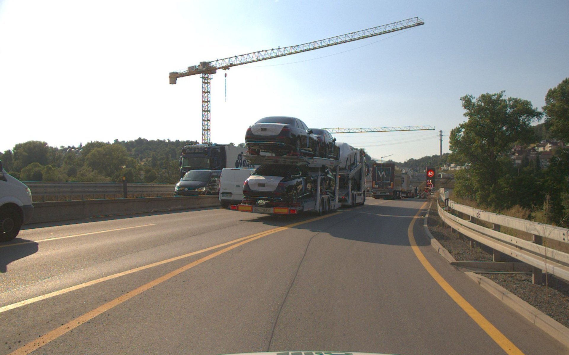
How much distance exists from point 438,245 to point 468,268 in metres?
2.15

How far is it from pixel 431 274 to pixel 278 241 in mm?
4489

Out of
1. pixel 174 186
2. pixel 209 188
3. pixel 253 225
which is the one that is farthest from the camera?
pixel 174 186

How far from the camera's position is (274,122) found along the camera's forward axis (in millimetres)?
17213

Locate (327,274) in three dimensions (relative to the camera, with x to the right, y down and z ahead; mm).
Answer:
(601, 1519, 7609)

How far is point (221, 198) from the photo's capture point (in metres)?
23.8

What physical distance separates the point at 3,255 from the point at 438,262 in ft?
26.4

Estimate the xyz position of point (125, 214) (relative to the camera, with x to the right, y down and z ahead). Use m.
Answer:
(-6.13, 1.44, 17.93)

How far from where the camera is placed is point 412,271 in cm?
807

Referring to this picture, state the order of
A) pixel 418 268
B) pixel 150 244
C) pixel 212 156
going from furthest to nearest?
1. pixel 212 156
2. pixel 150 244
3. pixel 418 268

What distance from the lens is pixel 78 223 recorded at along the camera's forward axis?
48.0 ft

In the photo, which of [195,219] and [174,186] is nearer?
[195,219]

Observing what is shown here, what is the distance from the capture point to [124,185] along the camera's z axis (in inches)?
1295

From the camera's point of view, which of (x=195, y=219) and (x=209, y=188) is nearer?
(x=195, y=219)

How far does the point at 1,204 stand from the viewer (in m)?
10.1

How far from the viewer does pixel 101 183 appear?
30.9 metres

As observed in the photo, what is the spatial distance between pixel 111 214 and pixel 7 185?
7.00m

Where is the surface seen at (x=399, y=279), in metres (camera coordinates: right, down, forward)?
(1.72, 1.56, 7.49)

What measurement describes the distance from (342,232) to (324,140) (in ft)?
25.8

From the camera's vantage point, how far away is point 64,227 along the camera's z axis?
13.6m

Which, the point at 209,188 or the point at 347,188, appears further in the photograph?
the point at 347,188

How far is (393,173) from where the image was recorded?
55373 mm

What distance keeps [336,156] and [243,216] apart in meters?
8.99
